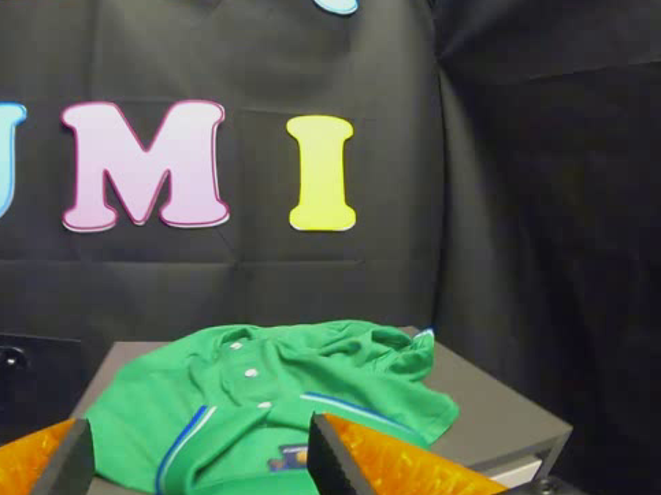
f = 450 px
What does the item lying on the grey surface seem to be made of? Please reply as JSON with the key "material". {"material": "fabric"}
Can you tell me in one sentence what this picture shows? A green polo-style shirt with blue and white trim lies crumpled on a grey surface in front of a black backdrop with colourful letters on it, with the gripper's orange-padded fingers at the bottom edge.
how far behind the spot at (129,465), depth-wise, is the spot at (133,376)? 0.112 m
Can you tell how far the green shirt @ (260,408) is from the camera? 0.276 m
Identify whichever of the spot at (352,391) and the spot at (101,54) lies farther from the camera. The spot at (101,54)
